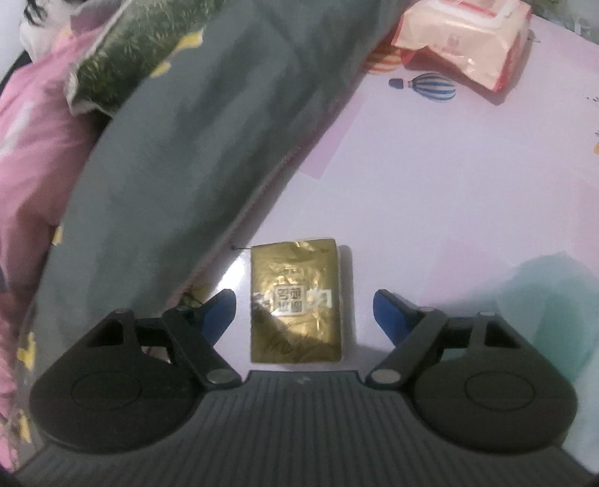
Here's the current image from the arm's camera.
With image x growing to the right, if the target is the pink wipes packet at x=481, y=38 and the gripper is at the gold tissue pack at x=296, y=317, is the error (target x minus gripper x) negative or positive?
Positive
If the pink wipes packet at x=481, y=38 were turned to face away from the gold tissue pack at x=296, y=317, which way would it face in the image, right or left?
Right
